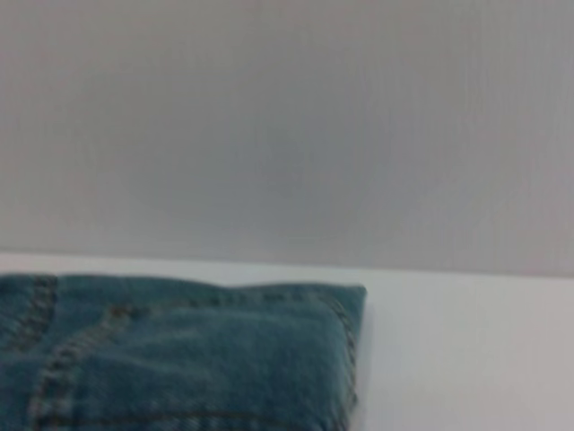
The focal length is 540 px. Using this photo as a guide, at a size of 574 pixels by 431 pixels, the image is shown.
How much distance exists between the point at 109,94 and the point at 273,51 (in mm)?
129

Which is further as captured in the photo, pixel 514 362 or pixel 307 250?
pixel 307 250

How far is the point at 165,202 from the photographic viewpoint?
0.388 meters

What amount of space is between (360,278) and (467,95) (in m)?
0.133

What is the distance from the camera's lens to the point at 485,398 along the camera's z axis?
24.8 cm

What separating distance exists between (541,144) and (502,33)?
6.1 centimetres

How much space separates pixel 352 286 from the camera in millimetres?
327

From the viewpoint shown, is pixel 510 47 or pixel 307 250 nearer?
pixel 510 47

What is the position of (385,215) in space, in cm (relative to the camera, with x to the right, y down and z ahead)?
(5.6, 0.0, 33.2)

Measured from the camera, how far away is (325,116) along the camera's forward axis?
1.016ft

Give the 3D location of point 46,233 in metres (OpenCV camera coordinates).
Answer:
(-0.200, 0.014, 0.443)

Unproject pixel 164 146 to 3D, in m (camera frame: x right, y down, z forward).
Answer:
(-0.087, -0.047, 0.367)

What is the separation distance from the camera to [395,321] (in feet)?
1.008

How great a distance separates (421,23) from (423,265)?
0.482 ft

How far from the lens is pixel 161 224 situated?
39.8cm

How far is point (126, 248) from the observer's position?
16.49 inches

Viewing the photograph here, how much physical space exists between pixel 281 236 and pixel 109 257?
0.484 ft

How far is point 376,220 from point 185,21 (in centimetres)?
16.4

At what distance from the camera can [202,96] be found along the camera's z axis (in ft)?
1.108

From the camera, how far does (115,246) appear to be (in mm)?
422
